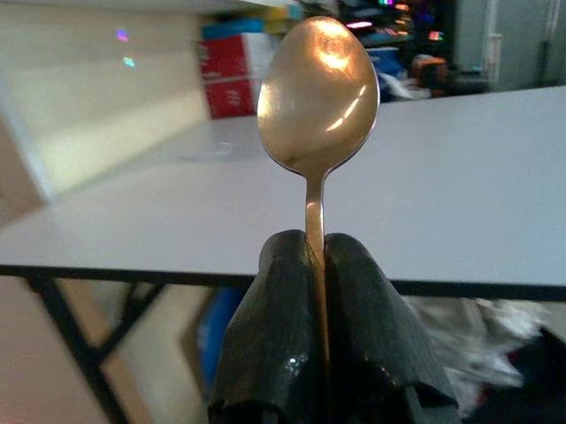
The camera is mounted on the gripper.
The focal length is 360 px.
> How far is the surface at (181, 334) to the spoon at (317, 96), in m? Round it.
0.87 metres.
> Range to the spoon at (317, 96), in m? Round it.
0.12 metres.
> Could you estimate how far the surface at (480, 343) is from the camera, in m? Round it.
0.72 metres.
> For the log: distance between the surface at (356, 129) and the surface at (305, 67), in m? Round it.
0.03 metres.
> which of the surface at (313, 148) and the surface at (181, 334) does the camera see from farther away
The surface at (181, 334).
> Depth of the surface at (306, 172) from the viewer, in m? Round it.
0.12 metres.
